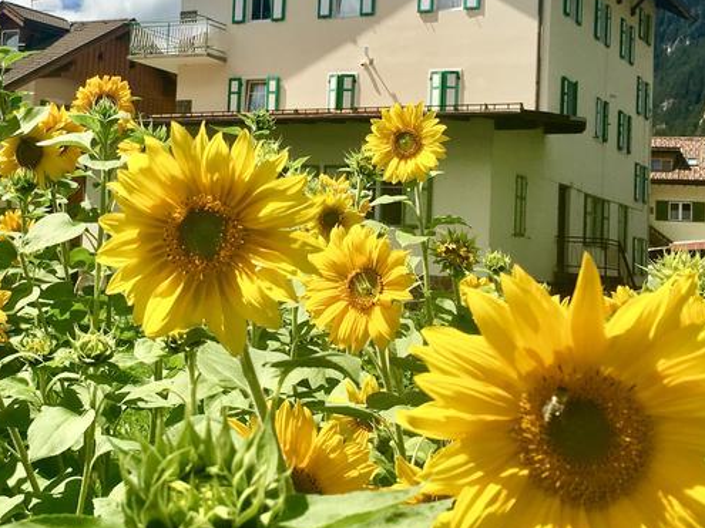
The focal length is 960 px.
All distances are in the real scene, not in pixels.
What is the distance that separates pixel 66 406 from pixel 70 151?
1617 millimetres

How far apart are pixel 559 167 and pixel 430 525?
23142 mm

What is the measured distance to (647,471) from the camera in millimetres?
1064

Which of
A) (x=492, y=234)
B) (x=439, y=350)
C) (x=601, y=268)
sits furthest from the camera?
(x=601, y=268)

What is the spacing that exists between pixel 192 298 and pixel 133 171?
0.23 metres

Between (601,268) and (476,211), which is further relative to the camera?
(601,268)

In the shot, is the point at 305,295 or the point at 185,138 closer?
the point at 185,138

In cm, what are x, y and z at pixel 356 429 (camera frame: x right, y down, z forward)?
(0, 31, 187)

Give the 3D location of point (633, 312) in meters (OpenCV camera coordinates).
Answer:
(0.28, 0.04, 1.02)

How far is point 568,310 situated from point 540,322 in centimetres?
4

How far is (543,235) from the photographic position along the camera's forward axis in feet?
74.6

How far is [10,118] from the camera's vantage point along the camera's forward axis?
2.83 m

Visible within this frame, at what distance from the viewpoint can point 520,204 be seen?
21.7 m

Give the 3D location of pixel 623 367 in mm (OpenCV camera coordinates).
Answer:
(271, 102, 1049)

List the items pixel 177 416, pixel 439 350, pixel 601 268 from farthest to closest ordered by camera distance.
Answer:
pixel 601 268, pixel 177 416, pixel 439 350

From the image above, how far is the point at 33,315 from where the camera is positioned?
2588 millimetres

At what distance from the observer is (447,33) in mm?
21777

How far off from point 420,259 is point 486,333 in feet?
9.13

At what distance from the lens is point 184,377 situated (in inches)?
77.2

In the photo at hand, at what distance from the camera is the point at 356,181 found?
4.08 metres

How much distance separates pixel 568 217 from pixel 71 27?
16537 mm

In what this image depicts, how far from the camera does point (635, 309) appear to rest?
102cm
